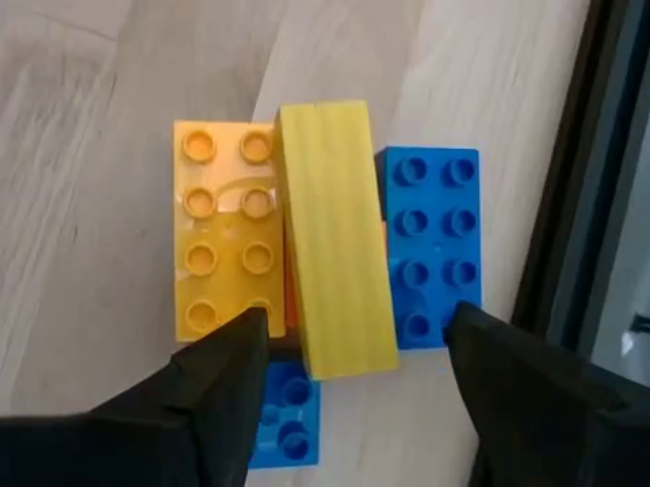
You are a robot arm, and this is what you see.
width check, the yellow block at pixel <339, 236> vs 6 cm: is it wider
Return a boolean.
false
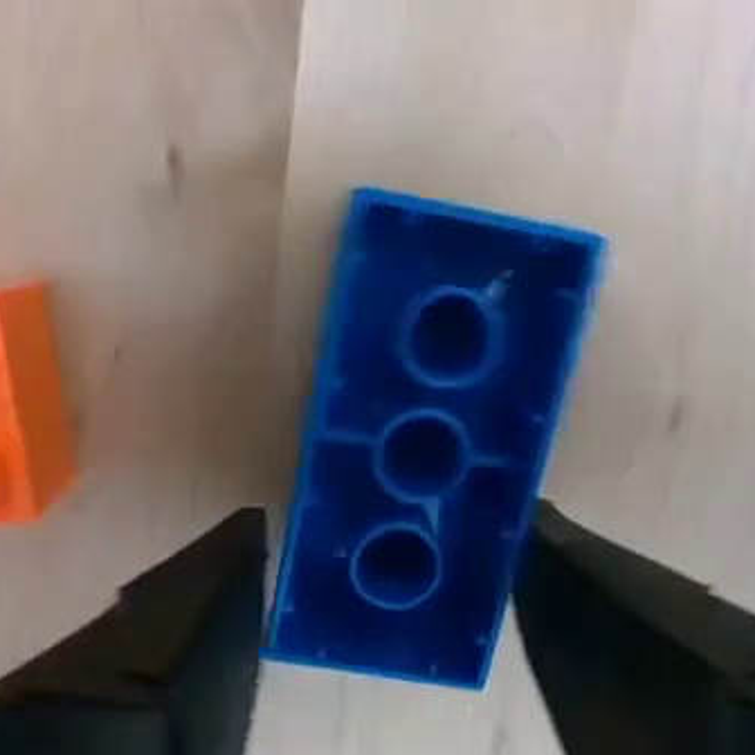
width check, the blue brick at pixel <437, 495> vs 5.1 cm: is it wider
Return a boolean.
false
